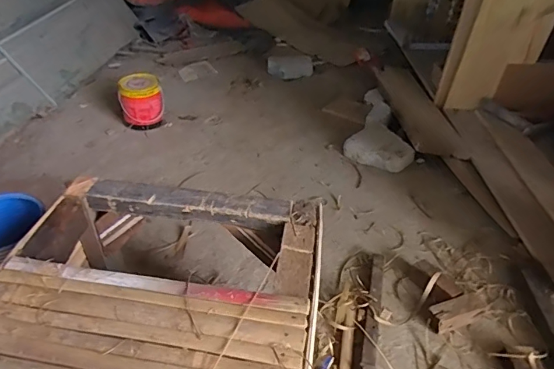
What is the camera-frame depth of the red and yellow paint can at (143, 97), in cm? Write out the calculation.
Edges: (140, 72), (141, 129)
Real span parallel to the image plane ≈ 21.7 cm
Span in the image = √((141 − 140)² + (129 − 72)²) = 57 px
Focal length ≈ 430 px
Depth = focal length × real span / span in the image = 430 × 21.7 / 57 = 163.7 cm
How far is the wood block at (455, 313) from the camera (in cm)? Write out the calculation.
Edges: (437, 321), (487, 303)
Real span parallel to the image plane ≈ 11.9 cm
Span in the image = √((487 − 437)² + (321 − 303)²) = 53 px
Depth = focal length × real span / span in the image = 430 × 11.9 / 53 = 96.5 cm
